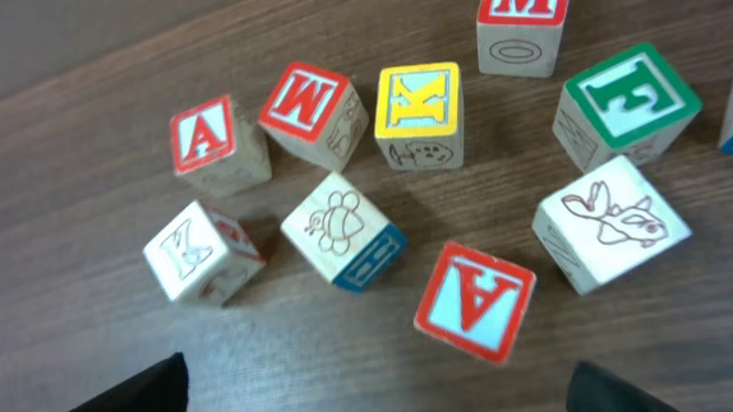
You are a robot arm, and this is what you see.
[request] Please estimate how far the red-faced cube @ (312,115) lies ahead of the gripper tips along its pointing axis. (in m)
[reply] Around 0.093 m
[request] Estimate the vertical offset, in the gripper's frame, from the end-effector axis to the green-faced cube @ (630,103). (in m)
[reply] Up by 0.053 m
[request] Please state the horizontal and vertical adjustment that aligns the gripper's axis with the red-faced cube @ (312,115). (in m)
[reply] Left by 0.026 m and up by 0.044 m
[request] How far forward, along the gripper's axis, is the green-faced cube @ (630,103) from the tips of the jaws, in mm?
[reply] Around 64 mm
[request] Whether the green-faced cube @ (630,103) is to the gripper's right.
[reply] Yes
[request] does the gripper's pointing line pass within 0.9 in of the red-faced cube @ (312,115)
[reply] No
